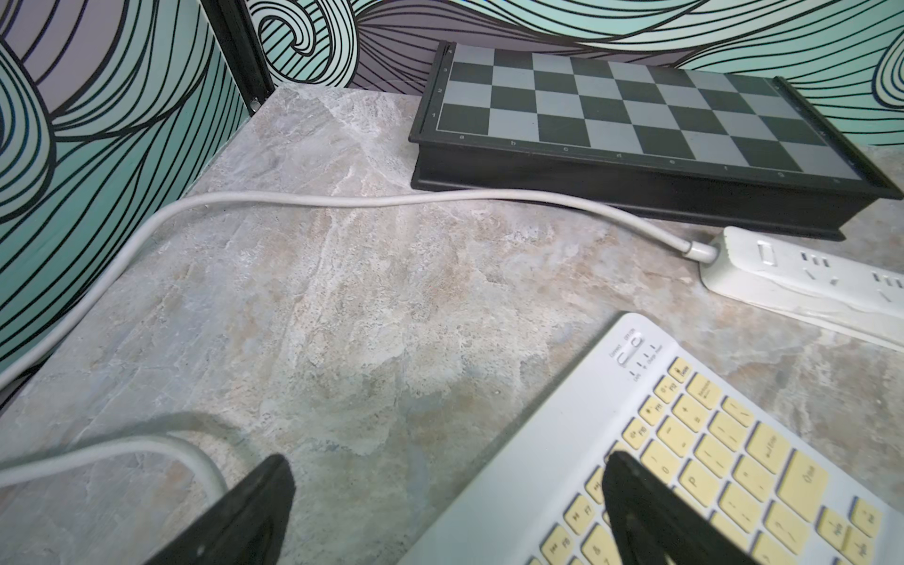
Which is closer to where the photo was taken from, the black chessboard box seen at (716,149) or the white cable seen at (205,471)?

the white cable

